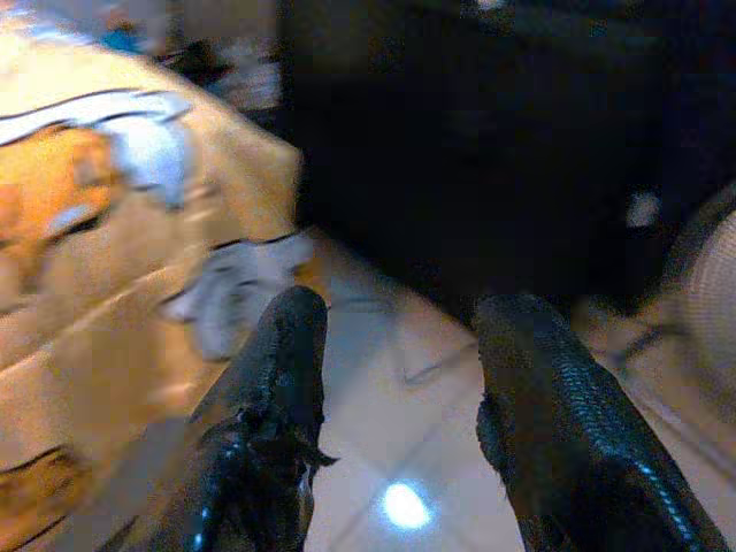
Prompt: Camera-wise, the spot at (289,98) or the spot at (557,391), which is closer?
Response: spot at (557,391)

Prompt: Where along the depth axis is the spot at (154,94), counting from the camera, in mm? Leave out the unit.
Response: 488

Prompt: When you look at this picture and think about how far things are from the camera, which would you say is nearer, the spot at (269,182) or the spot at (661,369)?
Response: spot at (269,182)

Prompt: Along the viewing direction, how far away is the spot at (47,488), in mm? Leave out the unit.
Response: 463

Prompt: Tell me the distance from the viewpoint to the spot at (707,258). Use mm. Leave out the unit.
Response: 654

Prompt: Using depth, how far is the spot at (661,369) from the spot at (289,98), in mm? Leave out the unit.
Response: 847

